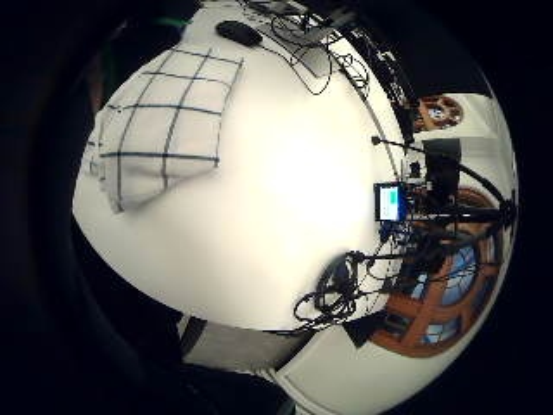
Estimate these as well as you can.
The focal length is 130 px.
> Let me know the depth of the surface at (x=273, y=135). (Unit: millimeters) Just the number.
186
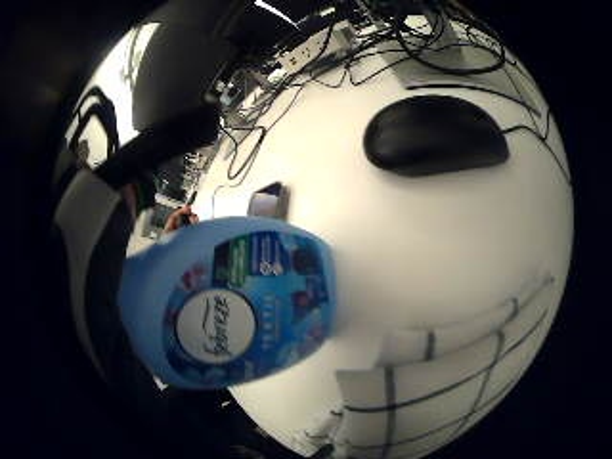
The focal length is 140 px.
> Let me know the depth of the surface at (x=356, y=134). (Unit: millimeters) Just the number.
115
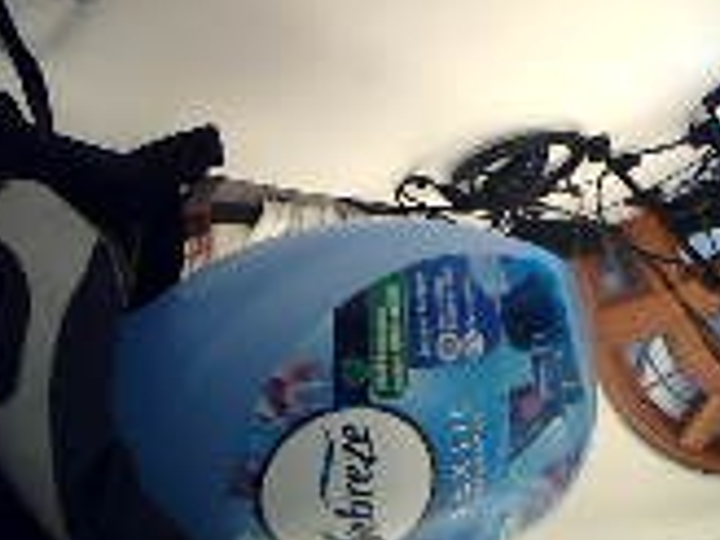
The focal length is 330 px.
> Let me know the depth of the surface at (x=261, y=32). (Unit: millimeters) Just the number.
132
